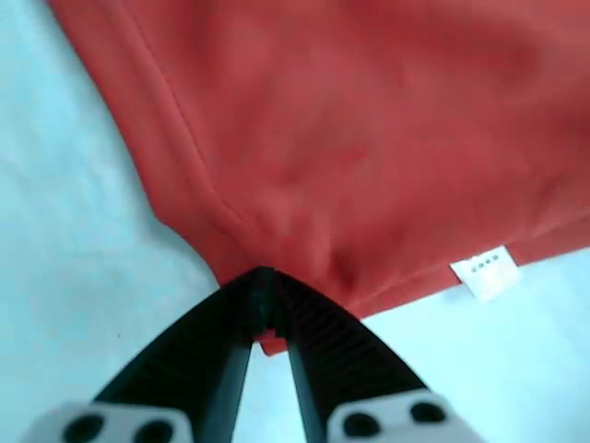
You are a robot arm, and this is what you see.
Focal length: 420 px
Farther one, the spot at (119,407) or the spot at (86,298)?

It's the spot at (86,298).

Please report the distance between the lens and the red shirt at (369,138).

Somewhere near 4.8 inches.

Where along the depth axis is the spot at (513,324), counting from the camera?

It's roughly 5.4 inches from the lens.

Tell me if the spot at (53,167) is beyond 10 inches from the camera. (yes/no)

no

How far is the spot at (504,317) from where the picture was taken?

I'd say 5.4 inches.

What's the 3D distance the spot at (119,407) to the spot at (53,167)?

Roughly 3.6 inches in a straight line.

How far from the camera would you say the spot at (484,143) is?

Close to 4.8 inches.

